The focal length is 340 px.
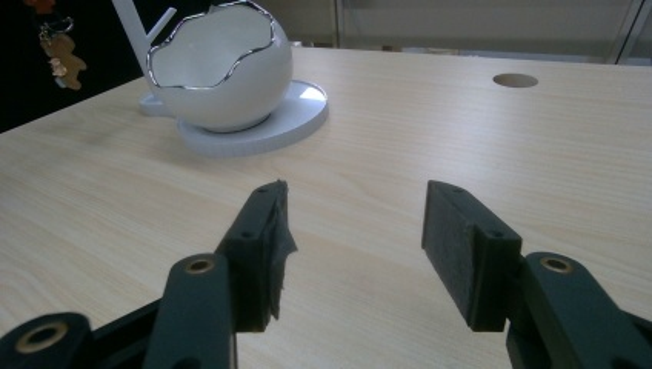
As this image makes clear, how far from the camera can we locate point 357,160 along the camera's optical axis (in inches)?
11.43

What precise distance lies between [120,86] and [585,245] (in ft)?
1.98

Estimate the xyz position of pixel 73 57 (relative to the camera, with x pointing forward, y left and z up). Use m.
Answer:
(0.366, 0.279, 0.140)

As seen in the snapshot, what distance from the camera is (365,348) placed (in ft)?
0.53

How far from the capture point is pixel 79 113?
1.470 feet

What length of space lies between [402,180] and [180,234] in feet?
0.55

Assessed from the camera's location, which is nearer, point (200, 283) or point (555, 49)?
point (200, 283)

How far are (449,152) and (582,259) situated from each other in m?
0.13

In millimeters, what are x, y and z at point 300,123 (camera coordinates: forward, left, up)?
(327, 24, 59)

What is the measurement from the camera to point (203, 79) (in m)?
0.36

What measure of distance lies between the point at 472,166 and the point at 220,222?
20.0 cm

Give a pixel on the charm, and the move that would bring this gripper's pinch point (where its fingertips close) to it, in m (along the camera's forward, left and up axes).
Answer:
(62,51), offset (0.245, 0.292, 0.150)

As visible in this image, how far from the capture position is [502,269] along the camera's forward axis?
7.1 centimetres

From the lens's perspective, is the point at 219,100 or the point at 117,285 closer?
the point at 117,285

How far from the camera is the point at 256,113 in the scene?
309mm

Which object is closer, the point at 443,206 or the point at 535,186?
the point at 443,206

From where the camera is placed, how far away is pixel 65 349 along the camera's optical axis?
0.05m

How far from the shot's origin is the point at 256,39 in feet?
1.10
